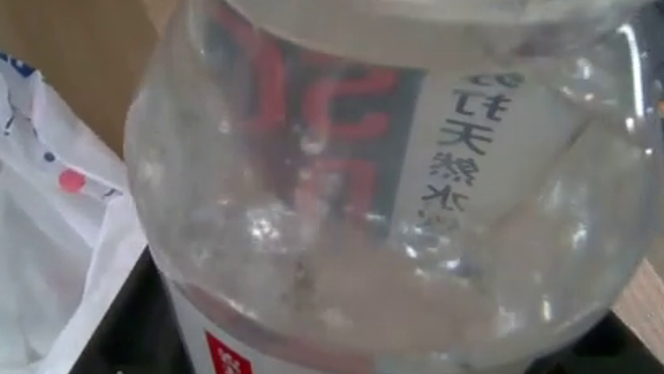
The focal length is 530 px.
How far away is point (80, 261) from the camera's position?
0.28 m

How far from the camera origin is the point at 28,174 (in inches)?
11.08

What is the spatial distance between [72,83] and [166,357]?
14.37 inches

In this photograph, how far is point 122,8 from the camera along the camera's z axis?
0.51 metres

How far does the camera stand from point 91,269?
0.26 metres

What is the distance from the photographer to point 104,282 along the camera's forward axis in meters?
0.25

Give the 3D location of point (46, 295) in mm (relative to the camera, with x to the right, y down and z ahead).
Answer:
(-156, 59, 272)

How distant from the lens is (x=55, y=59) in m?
0.39

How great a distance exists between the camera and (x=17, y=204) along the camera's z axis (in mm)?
286

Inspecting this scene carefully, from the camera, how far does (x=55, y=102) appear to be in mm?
278

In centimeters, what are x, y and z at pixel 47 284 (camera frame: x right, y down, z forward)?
(-15.7, 5.3, 27.5)

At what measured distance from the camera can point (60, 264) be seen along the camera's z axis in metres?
0.28

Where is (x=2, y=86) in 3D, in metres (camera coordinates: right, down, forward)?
(-0.165, -0.051, 0.254)
